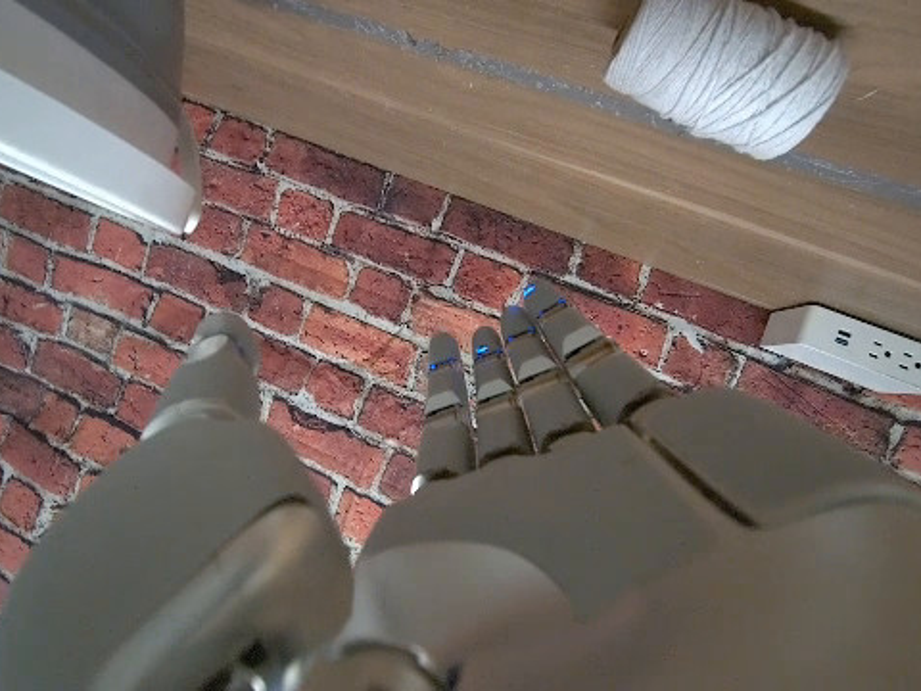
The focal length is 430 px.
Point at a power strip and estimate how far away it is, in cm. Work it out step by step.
Location: (824, 338)
Edges: (842, 379), (863, 323)
Apparent size = sqrt((863 - 842)^2 + (379 - 323)^2) = 60 px
Real size: about 6.5 cm
Distance from the camera = focal length * real size / apparent size = 430 * 6.5 / 60 = 46.6 cm
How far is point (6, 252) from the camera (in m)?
0.71
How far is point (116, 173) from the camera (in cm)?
14.5
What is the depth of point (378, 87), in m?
0.41
